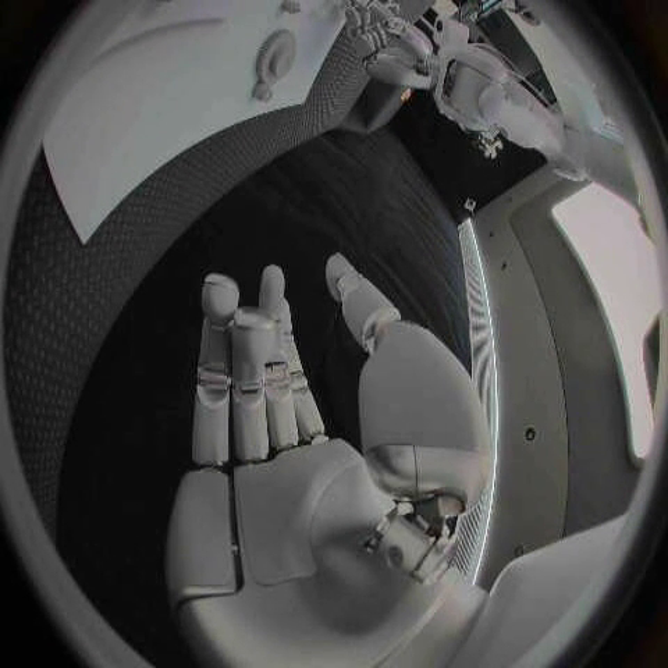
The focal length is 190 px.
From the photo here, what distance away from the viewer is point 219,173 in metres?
0.205

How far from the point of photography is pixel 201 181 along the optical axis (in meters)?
0.181

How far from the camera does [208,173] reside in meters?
0.183

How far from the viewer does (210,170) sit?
18.5cm
